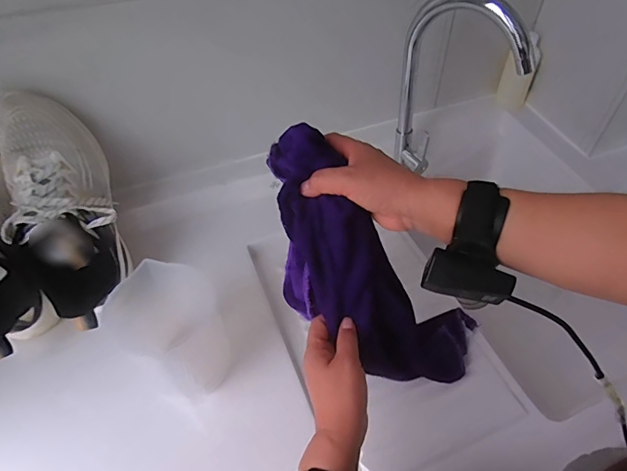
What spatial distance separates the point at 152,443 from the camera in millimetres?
696

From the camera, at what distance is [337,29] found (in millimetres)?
729

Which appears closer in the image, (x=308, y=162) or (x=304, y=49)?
(x=308, y=162)

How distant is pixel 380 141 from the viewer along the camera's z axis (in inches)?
31.53

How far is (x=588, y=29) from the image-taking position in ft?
2.311

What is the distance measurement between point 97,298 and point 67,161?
0.172 m

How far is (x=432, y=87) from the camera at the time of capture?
0.798 metres

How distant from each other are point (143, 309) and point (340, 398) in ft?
1.056

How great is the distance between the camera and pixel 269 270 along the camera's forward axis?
686 mm

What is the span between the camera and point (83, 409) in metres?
0.658

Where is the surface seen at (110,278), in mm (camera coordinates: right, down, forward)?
(-251, 56, 564)

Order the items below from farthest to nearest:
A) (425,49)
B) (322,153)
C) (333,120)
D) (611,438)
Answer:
1. (333,120)
2. (425,49)
3. (611,438)
4. (322,153)

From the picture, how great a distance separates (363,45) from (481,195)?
1.565 ft

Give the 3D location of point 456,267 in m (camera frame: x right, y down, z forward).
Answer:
(0.117, 0.026, 0.338)

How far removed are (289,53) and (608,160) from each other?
2.098 ft

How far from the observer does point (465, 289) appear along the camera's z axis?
33.5 centimetres

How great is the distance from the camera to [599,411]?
47.9 cm

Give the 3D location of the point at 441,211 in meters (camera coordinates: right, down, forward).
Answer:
(0.103, -0.019, 0.336)

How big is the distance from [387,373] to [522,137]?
564 millimetres

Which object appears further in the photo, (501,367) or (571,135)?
(571,135)

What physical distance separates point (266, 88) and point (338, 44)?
17.6cm

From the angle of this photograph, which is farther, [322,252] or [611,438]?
[611,438]

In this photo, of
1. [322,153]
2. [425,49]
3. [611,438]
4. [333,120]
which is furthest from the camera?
[333,120]
